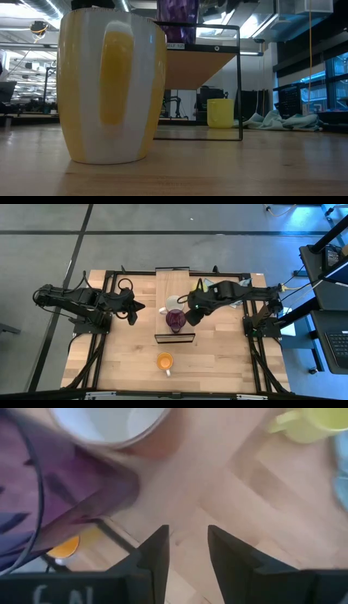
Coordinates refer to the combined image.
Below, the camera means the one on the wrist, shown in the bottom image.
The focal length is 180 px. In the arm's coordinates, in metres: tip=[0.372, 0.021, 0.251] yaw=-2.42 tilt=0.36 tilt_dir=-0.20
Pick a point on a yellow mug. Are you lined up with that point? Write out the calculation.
Yellow mug: pixel (318, 419)
Spot straight below the gripper: (206, 505)
Gap right in the image: about 0.151 m
Gap up in the image: about 0.126 m
Image right, in the arm's axes = (cos(yaw), sin(yaw)) = (cos(-2.42), sin(-2.42)) = (-0.751, -0.661)
Image up, in the arm's axes = (-sin(yaw), cos(yaw)) = (0.661, -0.751)
Move = gap right * image right + gap up * image up = 0.151 * (-0.751, -0.661) + 0.126 * (0.661, -0.751) = (-0.030, -0.194) m
Target = tip + move = (0.372, 0.021) + (-0.030, -0.194) = (0.342, -0.173) m
Length of the move = sqrt((-0.030)^2 + (-0.194)^2) = 0.196 m
Lined up (within 0.02 m)? 0.196 >= 0.02, so no
